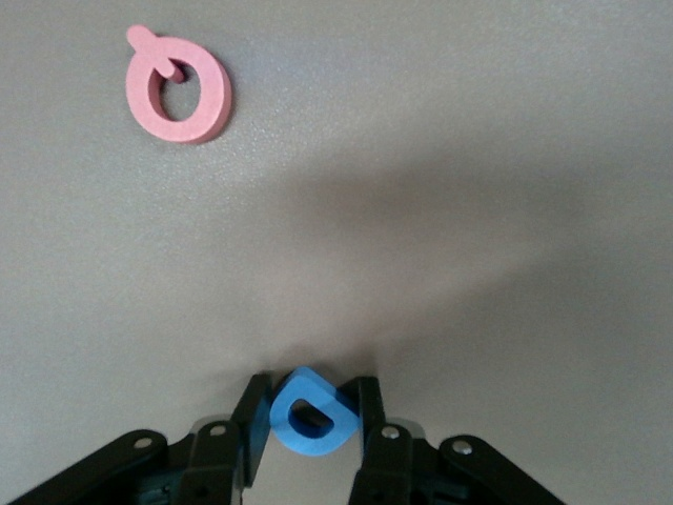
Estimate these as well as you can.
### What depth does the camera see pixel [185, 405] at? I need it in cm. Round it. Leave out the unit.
16

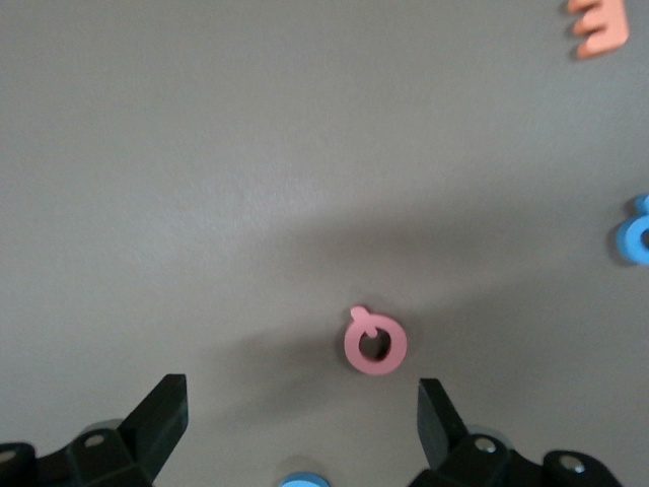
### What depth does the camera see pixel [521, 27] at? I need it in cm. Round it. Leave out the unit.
20

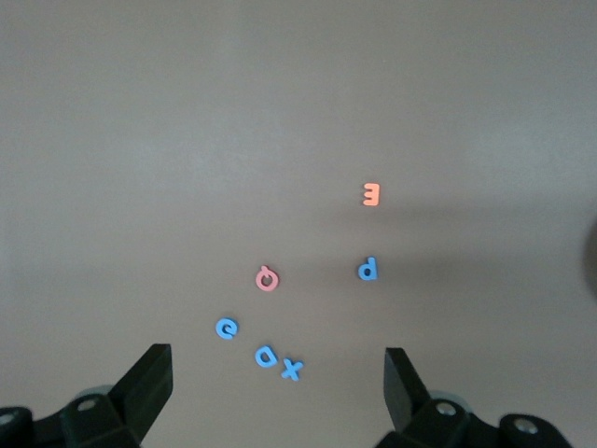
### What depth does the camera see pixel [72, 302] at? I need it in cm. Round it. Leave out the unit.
57

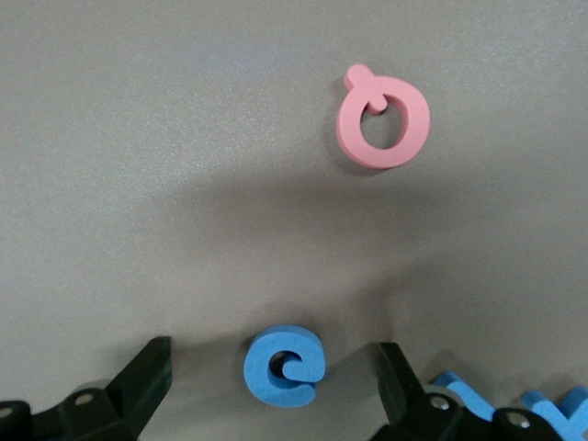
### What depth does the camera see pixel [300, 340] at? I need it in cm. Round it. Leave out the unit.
14

